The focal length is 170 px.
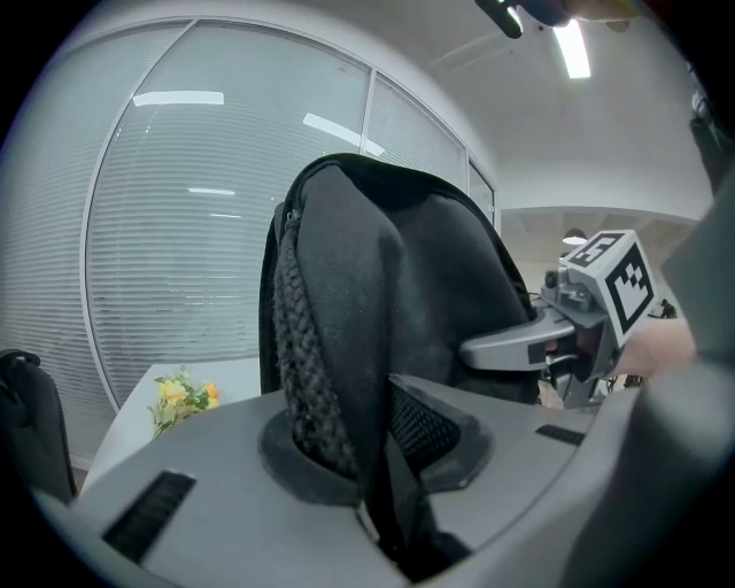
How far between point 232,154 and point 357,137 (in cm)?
55.5

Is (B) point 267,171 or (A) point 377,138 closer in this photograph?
(B) point 267,171

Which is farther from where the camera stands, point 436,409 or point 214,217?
point 214,217

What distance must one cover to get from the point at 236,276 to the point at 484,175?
2.422 m

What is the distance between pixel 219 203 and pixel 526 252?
3.697 metres

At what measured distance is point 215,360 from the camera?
18.72 inches

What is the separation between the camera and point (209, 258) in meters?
0.442

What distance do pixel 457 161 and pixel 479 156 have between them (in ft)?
1.911

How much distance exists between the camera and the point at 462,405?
0.061 meters

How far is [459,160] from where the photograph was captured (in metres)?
1.217

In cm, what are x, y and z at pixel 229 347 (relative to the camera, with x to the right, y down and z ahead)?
(-50.0, 19.6, 50.7)

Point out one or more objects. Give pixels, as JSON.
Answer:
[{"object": "black mesh-backed strap", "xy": [317, 369]}]

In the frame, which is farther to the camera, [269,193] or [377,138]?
[377,138]

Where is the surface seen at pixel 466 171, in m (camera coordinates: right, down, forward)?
(0.885, -1.099, 1.258)

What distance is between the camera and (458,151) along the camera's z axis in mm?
1199

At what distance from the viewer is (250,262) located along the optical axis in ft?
1.721

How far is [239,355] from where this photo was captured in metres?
0.530

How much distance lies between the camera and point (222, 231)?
0.451 m
